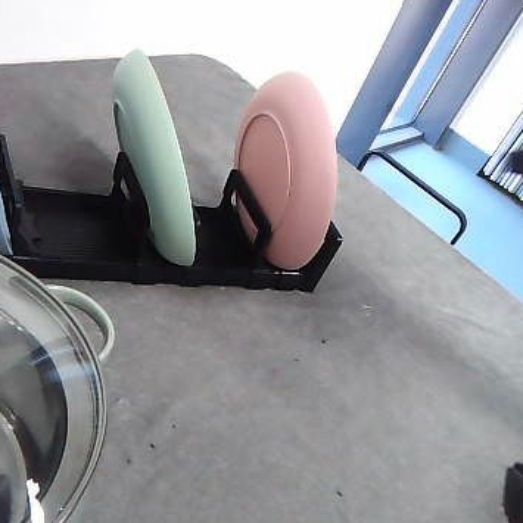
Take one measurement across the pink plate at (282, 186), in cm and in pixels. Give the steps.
True span: about 19.4 cm
Edges: (281, 74), (293, 268)
Apparent span = sqrt((293 - 281)^2 + (268 - 74)^2) = 194 px
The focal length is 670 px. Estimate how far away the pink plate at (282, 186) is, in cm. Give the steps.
Depth = focal length * true span / apparent span = 670 * 19.4 / 194 = 67.0 cm
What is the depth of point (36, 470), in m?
0.415
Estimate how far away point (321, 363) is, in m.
0.689
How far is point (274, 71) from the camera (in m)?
1.388
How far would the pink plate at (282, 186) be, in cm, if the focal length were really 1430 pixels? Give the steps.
Depth = focal length * true span / apparent span = 1430 * 19.4 / 194 = 143.0 cm
